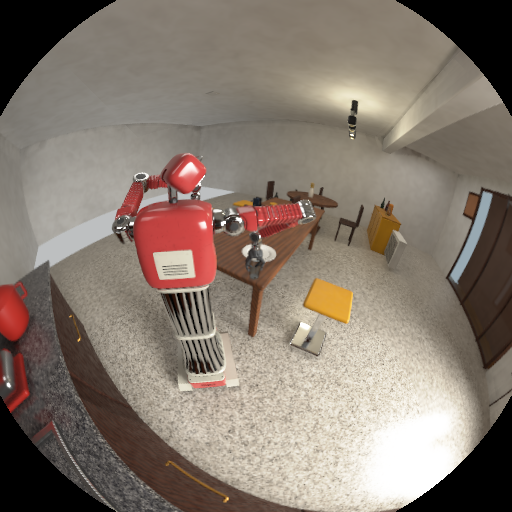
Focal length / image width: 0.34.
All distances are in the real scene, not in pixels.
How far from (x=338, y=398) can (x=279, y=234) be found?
5.634 ft

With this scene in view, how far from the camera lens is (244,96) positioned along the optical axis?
2759mm

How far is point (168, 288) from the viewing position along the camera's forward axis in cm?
65.9

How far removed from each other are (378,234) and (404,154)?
3.10 m

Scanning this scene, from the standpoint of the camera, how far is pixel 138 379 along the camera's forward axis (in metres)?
1.02

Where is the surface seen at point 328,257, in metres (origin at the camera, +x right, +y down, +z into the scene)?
(1.357, 0.028, 3.097)

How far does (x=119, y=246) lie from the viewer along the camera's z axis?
2769mm

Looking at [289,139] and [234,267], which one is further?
[289,139]

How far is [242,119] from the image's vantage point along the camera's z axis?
513.5cm

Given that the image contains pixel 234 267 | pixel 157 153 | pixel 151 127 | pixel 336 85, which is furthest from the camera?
pixel 157 153

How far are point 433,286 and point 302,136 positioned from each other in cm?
577.4

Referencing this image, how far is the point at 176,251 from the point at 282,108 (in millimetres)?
4889

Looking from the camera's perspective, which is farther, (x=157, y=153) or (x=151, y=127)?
(x=157, y=153)

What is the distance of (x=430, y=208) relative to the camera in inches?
137.25

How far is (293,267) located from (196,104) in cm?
467.2

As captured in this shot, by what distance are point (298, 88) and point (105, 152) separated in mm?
5843

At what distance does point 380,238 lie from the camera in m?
3.34

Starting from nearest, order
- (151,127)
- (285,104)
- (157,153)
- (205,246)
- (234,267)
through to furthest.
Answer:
(205,246) < (234,267) < (285,104) < (151,127) < (157,153)

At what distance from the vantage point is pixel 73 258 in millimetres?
2214

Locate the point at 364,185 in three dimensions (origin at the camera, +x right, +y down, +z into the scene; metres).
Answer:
(3.437, -2.233, 4.517)

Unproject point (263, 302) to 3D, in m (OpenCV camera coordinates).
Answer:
(0.090, 0.556, 2.049)

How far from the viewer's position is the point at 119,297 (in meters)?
1.76
